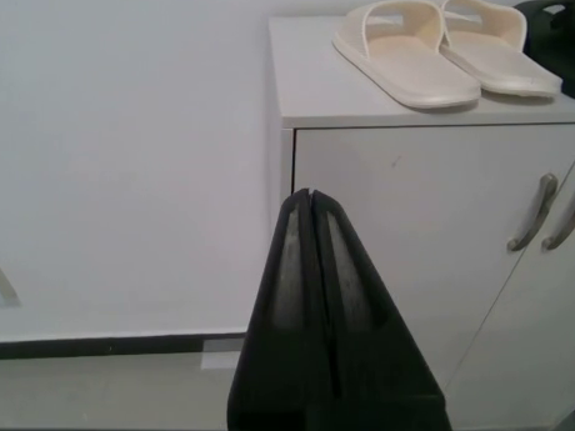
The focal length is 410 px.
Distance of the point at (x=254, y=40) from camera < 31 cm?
nope
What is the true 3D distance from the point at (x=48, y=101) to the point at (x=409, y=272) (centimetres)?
45.3 cm
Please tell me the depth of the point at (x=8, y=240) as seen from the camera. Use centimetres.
59.7 cm
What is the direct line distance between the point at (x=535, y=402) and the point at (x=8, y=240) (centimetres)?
81.0 cm
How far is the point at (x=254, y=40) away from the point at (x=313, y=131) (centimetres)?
24.5 cm
